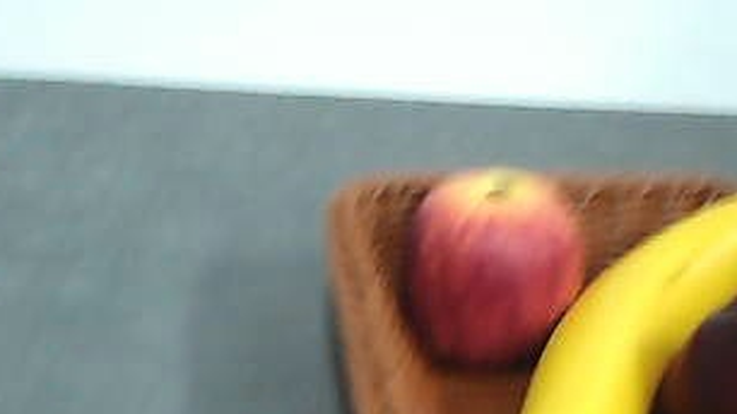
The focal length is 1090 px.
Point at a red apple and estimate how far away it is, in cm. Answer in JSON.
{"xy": [497, 246], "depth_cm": 39.9}
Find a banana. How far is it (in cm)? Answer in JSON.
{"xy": [641, 309], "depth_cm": 39.9}
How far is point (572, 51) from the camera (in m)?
0.731
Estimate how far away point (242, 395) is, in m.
0.425
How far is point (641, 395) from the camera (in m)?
0.375
